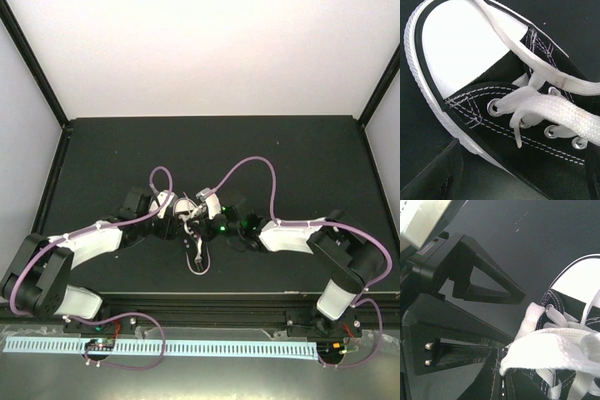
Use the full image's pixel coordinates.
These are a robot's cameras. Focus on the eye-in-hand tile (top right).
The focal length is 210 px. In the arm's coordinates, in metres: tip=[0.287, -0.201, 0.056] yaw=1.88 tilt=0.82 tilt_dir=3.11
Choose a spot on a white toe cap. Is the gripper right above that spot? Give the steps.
White toe cap: pixel (463, 42)
Spot straight below the gripper: (511, 153)
Error right in the image ~ -0.031 m
Error up in the image ~ 0.056 m
Image right, in the arm's axes = (cos(yaw), sin(yaw)) = (cos(1.88), sin(1.88)) = (-0.304, 0.953)
Image up, in the arm's axes = (-sin(yaw), cos(yaw)) = (-0.953, -0.304)
Move = error right * image right + error up * image up = -0.031 * (-0.304, 0.953) + 0.056 * (-0.953, -0.304) = (-0.044, -0.047) m
Goal = tip + move = (0.287, -0.201) + (-0.044, -0.047) = (0.243, -0.248) m
Distance to move = sqrt((-0.044)**2 + (-0.047)**2) = 0.064 m
Lined up (within 0.02 m)? 0.064 >= 0.02, so no
